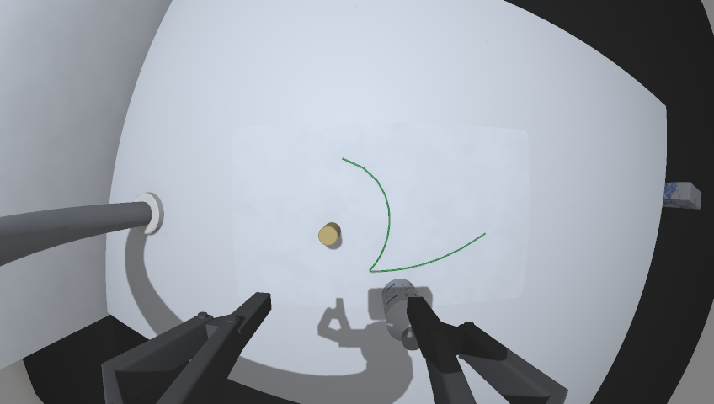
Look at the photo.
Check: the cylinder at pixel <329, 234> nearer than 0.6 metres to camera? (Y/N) Y
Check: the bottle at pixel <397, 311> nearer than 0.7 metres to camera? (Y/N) Y
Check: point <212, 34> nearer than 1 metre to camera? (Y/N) Y
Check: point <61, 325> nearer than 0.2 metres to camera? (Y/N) N
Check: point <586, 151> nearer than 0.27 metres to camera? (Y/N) N
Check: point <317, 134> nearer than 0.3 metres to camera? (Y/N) N
